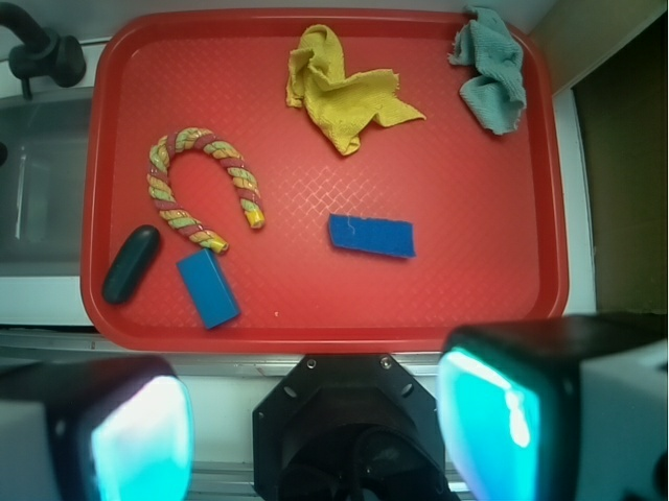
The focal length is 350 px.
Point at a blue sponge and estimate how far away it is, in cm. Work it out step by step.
Position in the image: (372, 236)
Opposite edges: (329, 232), (413, 240)
Apparent span = sqrt((413 - 329)**2 + (240 - 232)**2) = 84 px
True span ~ 6.9 cm
Distance = focal length * true span / apparent span = 350 * 6.9 / 84 = 28.8 cm
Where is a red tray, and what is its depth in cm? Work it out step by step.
Position in the image: (314, 313)
Opposite edges: (87, 181), (559, 181)
Apparent span = 559 - 87 = 472 px
True span ~ 40.4 cm
Distance = focal length * true span / apparent span = 350 * 40.4 / 472 = 30.0 cm
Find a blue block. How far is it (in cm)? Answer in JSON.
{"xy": [208, 289], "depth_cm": 27.5}
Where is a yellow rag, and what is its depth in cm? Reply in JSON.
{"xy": [345, 90], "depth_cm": 28.6}
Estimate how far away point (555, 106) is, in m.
0.311
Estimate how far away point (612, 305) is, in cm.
28.8
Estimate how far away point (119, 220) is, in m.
0.289
